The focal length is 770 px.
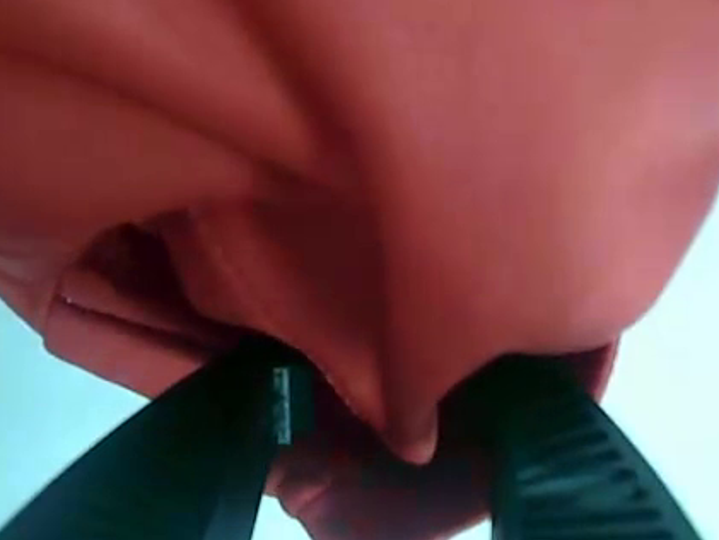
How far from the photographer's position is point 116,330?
13.8cm

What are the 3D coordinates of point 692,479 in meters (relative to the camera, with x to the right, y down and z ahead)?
(0.068, 0.042, 0.160)

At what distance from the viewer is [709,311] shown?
0.454 ft

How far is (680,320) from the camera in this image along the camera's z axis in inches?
5.49

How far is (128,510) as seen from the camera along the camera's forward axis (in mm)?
90

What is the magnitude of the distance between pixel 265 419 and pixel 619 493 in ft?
0.169

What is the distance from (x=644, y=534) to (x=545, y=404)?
25mm

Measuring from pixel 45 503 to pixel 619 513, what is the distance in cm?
6.5

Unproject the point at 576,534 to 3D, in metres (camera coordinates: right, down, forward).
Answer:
(0.023, 0.028, 0.085)

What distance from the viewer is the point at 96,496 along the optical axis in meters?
0.091

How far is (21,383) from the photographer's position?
0.504ft

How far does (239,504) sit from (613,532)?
4.7cm

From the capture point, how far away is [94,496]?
0.300 ft

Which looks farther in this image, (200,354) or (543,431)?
(200,354)

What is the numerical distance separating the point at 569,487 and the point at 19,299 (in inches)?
4.01

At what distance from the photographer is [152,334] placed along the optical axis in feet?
0.453

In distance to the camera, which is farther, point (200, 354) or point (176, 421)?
point (200, 354)

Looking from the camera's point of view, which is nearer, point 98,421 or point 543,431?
point 543,431

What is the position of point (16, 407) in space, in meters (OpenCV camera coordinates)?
(-0.069, 0.028, 0.157)

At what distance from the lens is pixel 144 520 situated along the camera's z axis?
8.8 cm
